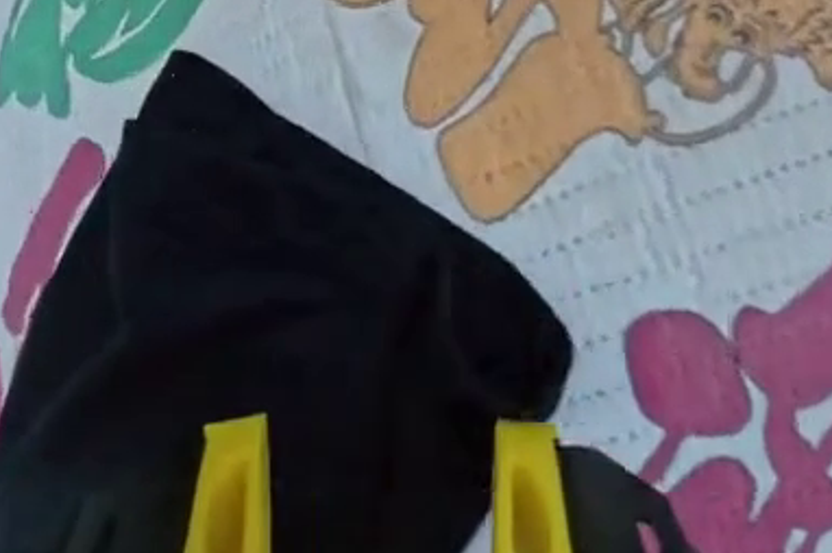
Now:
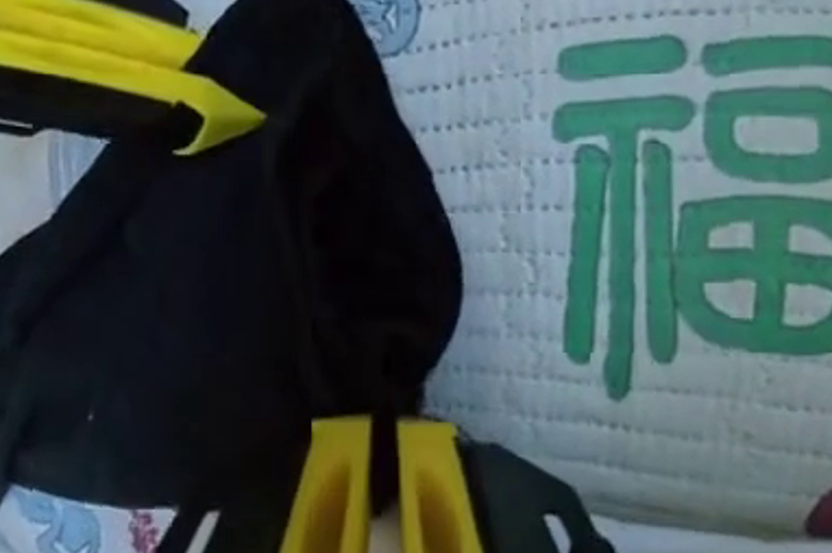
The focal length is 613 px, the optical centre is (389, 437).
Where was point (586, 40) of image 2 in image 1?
out of view
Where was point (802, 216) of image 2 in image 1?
out of view
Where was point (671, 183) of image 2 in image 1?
out of view
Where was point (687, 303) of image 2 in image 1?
out of view
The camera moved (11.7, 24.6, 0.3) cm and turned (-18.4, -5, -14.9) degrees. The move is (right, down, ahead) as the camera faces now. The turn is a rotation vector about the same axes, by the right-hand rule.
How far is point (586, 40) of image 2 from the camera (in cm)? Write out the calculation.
Match in image 1: out of view, so can't triangulate
Estimated depth ≈ 13.2 cm
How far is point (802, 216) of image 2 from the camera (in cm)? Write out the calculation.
Match in image 1: out of view, so can't triangulate
Estimated depth ≈ 12.1 cm
